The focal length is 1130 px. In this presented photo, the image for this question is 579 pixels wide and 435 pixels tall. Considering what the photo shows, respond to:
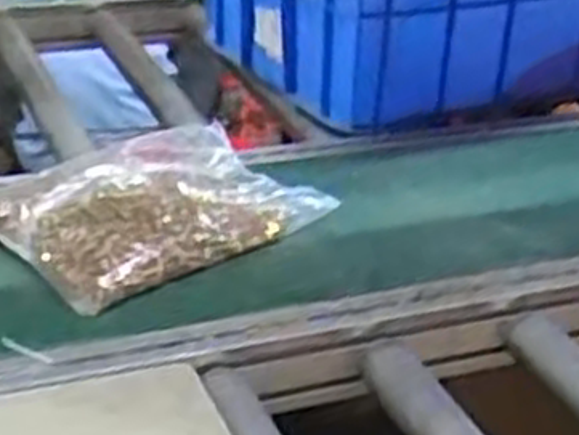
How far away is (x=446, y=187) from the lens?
50.16 inches

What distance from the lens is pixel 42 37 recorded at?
5.526 feet

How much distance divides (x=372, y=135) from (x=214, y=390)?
1.778 feet

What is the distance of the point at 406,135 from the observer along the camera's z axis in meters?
1.370

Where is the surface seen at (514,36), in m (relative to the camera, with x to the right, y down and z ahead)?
(0.279, -0.225, 1.402)

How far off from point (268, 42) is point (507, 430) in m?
0.673

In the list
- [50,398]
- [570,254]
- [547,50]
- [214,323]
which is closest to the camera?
[50,398]

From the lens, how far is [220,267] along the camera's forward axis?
102.8cm

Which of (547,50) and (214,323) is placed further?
(547,50)

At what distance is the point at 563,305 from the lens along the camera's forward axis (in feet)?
3.522

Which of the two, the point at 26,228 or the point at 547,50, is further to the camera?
the point at 547,50

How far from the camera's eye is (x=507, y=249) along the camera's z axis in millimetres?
1097

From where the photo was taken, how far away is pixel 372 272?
102.2 centimetres

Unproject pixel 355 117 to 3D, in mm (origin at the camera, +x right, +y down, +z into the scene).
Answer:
(79, -119, 1356)

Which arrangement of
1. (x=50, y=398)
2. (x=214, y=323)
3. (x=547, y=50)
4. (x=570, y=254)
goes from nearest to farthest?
(x=50, y=398)
(x=214, y=323)
(x=570, y=254)
(x=547, y=50)

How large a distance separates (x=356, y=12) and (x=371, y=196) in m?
0.223

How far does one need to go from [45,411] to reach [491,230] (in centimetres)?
49.0

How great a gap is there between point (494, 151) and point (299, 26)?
0.281 m

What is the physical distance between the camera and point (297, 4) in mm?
1369

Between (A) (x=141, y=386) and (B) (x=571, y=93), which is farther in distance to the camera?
(B) (x=571, y=93)

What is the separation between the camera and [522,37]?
1.410 m

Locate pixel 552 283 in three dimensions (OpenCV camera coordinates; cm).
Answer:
(25.3, 6.3, 107.2)

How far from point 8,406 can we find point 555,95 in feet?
3.037
